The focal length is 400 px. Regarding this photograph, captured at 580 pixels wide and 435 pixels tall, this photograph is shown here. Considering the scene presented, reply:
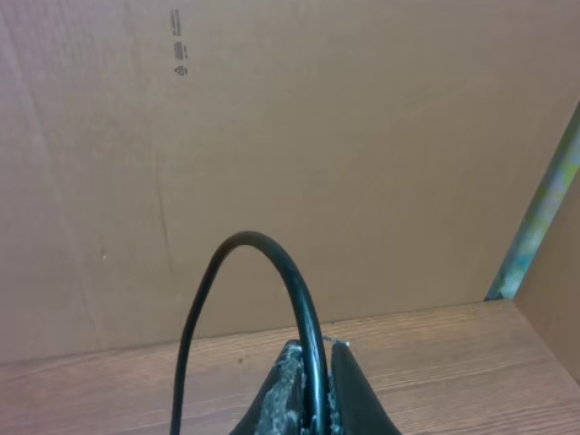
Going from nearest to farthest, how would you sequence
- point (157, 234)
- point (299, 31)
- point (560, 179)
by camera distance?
point (299, 31) < point (157, 234) < point (560, 179)

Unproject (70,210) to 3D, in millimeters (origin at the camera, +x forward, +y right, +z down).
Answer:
(606, -317, -11)

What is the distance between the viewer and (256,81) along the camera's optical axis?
53.5cm

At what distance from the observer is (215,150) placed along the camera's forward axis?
0.584 meters

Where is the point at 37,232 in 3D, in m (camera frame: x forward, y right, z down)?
(0.619, -0.370, 0.022)

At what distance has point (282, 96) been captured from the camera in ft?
1.804

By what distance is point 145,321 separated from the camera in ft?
2.479

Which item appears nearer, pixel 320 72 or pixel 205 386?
pixel 320 72

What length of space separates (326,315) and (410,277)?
7.45 inches

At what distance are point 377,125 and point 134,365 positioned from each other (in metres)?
0.606

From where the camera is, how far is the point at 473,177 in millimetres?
674

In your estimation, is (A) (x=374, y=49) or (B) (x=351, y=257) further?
(B) (x=351, y=257)

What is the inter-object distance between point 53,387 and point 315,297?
48.2 centimetres

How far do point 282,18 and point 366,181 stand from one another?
27.8 centimetres

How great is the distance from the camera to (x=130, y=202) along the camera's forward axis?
24.15 inches

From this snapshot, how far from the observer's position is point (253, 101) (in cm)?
54.9

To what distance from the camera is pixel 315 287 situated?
0.771 meters

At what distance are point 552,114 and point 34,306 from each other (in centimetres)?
91.8

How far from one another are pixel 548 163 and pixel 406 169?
279 mm

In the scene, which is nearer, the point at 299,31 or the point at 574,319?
the point at 299,31

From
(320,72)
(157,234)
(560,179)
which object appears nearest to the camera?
(320,72)

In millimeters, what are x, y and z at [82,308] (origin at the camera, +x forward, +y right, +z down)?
(716, -354, 156)

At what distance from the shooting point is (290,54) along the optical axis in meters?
0.520
